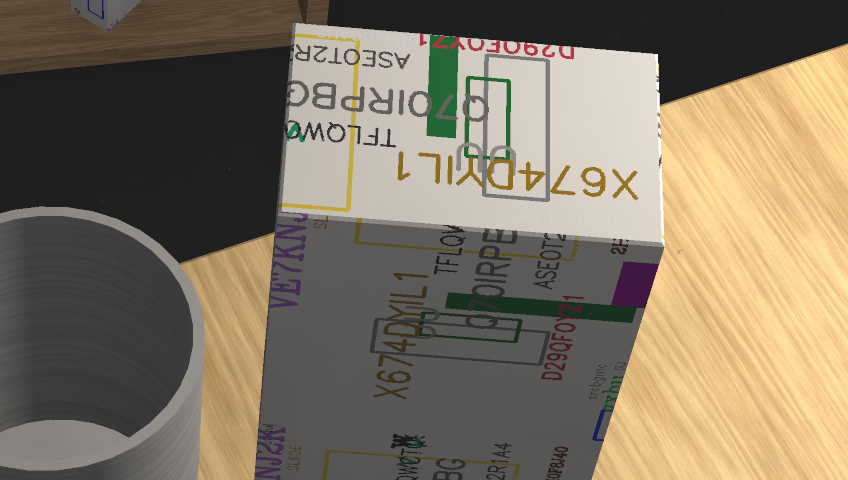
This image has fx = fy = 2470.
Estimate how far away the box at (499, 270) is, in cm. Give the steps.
Actual size ~ 9.6 cm
Endpoints: (273, 251), (652, 283)
Size in pixels = sqrt((652 - 273)**2 + (283 - 251)**2) = 380 px
Distance = focal length * actual size / size in pixels = 2470 * 9.6 / 380 = 62.4 cm
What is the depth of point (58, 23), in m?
1.974
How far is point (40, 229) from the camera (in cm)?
66.0
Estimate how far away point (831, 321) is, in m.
0.795
